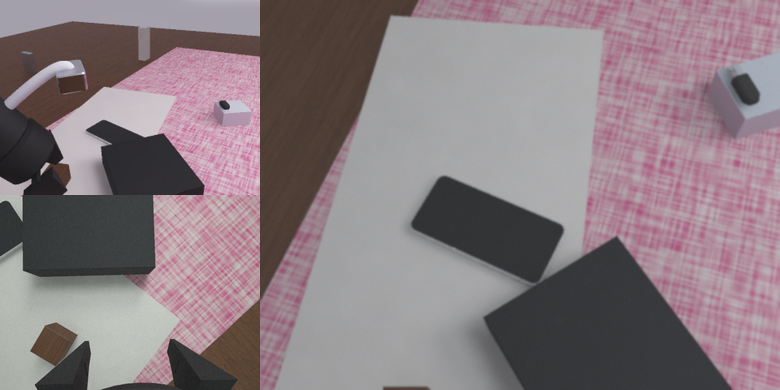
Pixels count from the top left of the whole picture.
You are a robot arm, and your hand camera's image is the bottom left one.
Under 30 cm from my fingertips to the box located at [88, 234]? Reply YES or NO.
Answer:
YES
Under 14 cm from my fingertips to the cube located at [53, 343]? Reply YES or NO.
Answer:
YES
